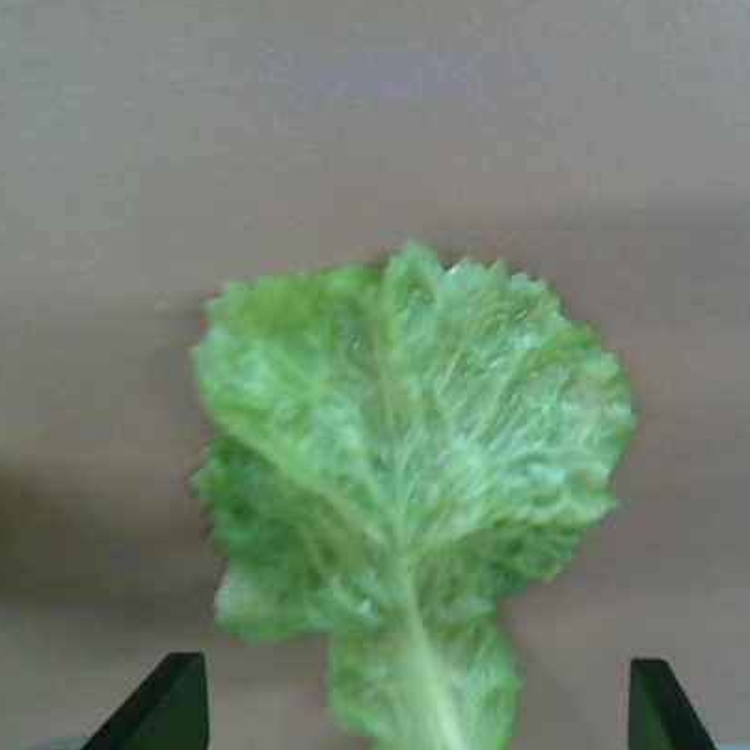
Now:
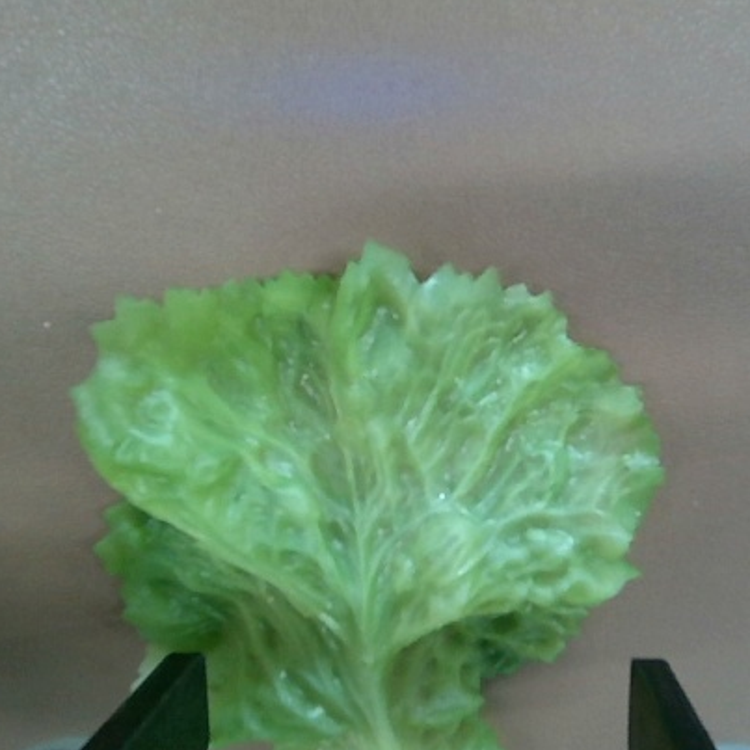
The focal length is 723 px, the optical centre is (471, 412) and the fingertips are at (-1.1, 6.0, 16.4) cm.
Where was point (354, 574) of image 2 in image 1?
[393, 496]
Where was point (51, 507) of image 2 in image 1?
[158, 448]
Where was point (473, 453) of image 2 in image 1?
[486, 404]
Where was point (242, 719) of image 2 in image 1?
[305, 614]
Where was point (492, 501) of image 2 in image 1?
[500, 442]
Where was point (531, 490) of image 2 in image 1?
[531, 433]
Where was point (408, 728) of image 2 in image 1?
[435, 624]
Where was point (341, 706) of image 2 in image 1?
[383, 601]
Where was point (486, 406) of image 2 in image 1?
[496, 367]
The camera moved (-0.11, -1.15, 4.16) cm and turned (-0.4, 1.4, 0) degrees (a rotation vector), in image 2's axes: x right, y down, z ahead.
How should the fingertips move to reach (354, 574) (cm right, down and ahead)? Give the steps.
Match in image 1: (393, 496)
Lens distortion: small
Without the rotation = (393, 496) rotated by (0.4, -1.4, 0) degrees = (375, 491)
Shift in y = 491 - 574 = -83 px
Pixels from centre = 491 - 412 = 79 px
Depth = (focal length · move down - pixels from centre · move ahead) / shift = (723 · (-1.15) - 79 · 4.16) / (-83) = (-831.45 - 328.64) / (-83) = -1160.09 / (-83) = 14.0 cm
Right of the camera = (x - centre x) · depth / focal length = (354 - 471) · 14.0 / 723 = -2.3 cm
Down from the camera = (y - centre y) · depth / focal length = (574 - 412) · 14.0 / 723 = 3.1 cm
From the fingertips = (right, down, depth) - fingertips = (-2.3, 3.1, 14.0) - (-1.1, 6.0, 16.4) = (-1.2, -2.9, -2.4) cm
Between the fingers? no
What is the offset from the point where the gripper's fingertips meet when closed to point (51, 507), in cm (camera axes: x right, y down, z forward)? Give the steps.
Match in image 1: (158, 448)
Lens distortion: small
Without the rotation = (158, 448) rotated by (0.4, -1.4, 0) degrees = (137, 443)
Shift in x = 137 - 51 = 86 px
Pixels from centre = 137 - 471 = -334 px
Depth = (focal length · move right - pixels from centre · move ahead) / shift = (723 · (-0.11) - (-334) · 4.16) / 86 = (-79.53 - (-1389.44)) / 86 = 1309.91 / 86 = 15.2 cm
Right of the camera = (x - centre x) · depth / focal length = (51 - 471) · 15.2 / 723 = -8.8 cm
Down from the camera = (y - centre y) · depth / focal length = (507 - 412) · 15.2 / 723 = 2.0 cm
From the fingertips = (right, down, depth) - fingertips = (-8.8, 2.0, 15.2) - (-1.1, 6.0, 16.4) = (-7.7, -4.0, -1.2) cm
Between the fingers? no
